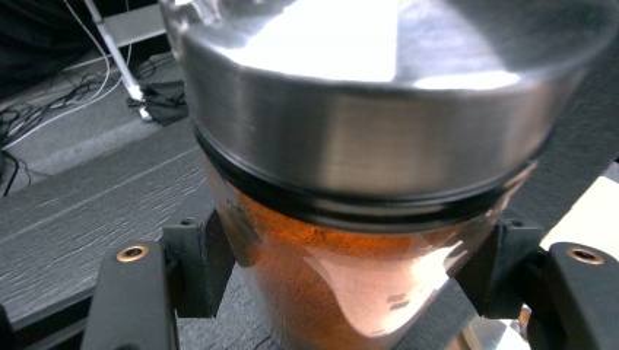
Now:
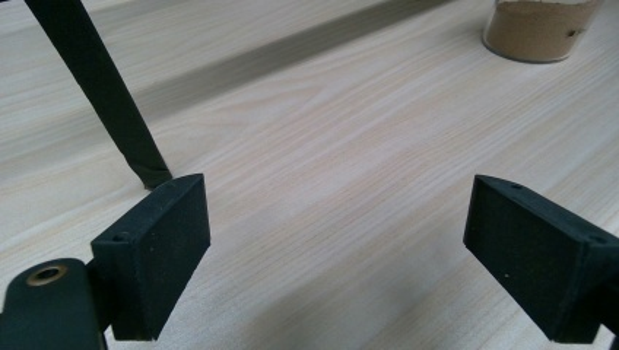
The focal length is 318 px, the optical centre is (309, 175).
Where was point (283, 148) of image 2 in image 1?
out of view
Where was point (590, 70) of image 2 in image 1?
out of view
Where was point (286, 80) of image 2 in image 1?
out of view
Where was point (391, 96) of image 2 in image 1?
out of view
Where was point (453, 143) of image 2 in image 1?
out of view
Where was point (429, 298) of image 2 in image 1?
out of view
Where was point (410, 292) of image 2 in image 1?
out of view
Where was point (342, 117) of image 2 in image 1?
out of view
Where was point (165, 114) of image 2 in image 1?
out of view
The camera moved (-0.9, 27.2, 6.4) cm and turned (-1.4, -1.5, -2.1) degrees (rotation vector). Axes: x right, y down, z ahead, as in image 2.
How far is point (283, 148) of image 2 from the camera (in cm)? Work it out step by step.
Match in image 1: out of view, so can't triangulate
Depth by eye: about 18.0 cm
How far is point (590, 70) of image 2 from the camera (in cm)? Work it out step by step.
Match in image 1: out of view, so can't triangulate
Depth by eye: about 21.8 cm
